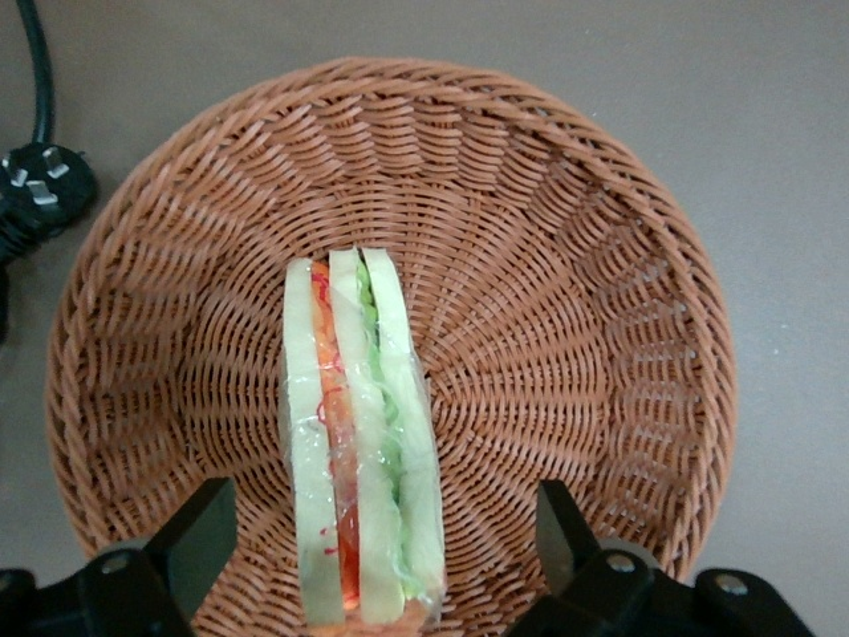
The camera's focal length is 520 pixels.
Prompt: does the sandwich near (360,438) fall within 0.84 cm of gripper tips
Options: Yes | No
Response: No

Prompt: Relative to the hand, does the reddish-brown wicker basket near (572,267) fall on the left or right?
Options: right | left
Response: right

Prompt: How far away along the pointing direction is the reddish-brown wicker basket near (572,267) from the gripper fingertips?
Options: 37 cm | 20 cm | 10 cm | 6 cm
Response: 10 cm

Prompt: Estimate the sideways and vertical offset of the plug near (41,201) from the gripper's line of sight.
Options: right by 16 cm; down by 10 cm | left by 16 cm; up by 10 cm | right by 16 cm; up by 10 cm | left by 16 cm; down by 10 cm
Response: left by 16 cm; up by 10 cm

